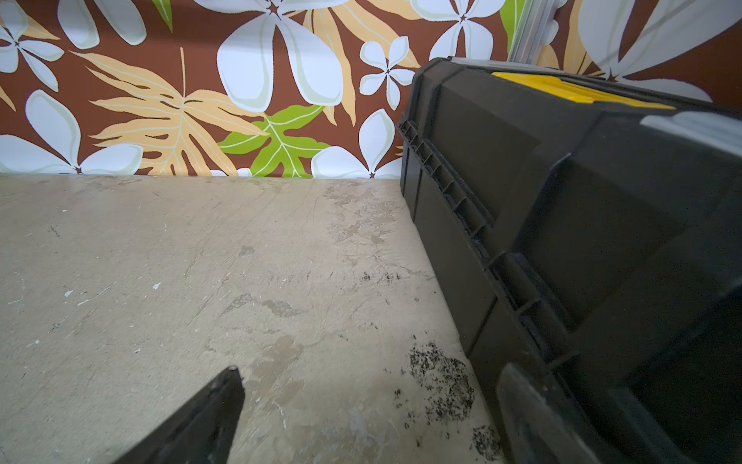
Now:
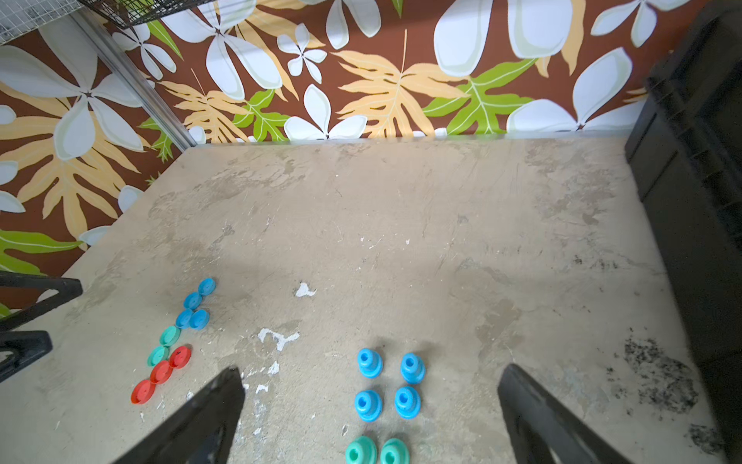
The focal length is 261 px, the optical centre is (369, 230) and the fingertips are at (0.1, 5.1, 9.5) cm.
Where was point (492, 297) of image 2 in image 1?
[267, 337]
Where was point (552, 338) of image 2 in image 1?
[337, 373]
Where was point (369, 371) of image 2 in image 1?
out of view
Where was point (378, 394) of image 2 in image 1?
out of view
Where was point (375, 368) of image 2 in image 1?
out of view
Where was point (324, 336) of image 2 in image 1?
out of view
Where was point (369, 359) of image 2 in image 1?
out of view
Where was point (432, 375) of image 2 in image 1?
out of view
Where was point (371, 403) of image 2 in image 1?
out of view
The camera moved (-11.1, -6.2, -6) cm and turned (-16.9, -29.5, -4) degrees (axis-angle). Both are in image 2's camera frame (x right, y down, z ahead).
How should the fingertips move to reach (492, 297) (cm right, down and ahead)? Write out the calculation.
In image 1: (267, 337)
Lens distortion: small
Without the rotation = (267, 337) rotated by (16.9, 29.5, 4) degrees = (405, 248)
Disparity in x = 405 - 492 = -87 px
Pixels from centre = 405 - 369 = 36 px
Depth = (focal length × move right - pixels from centre × move ahead) / disparity = (261 × (-11.1) - 36 × (-6)) / (-87) = (-2897.1 - (-216)) / (-87) = -2681.1 / (-87) = 30.8 cm
Right of the camera ≈ 14.6 cm
Down from the camera ≈ 7.3 cm
From the fingertips = (right, down, depth) - fingertips = (14.6, 7.3, 30.8) - (0.1, 5.1, 9.5) = (14.5, 2.2, 21.3) cm
Between the fingers? no
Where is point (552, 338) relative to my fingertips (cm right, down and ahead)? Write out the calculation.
In image 1: (337, 373)
Lens distortion: small
Without the rotation = (337, 373) rotated by (16.9, 29.5, 4) degrees = (467, 291)
Disparity in x = 467 - 552 = -85 px
Pixels from centre = 467 - 369 = 98 px
Depth = (focal length × move right - pixels from centre × move ahead) / disparity = (261 × (-11.1) - 98 × (-6)) / (-85) = (-2897.1 - (-588)) / (-85) = -2309.1 / (-85) = 27.2 cm
Right of the camera ≈ 19.2 cm
Down from the camera ≈ 10.5 cm
From the fingertips = (right, down, depth) - fingertips = (19.2, 10.5, 27.2) - (0.1, 5.1, 9.5) = (19.1, 5.4, 17.7) cm
Between the fingers? no
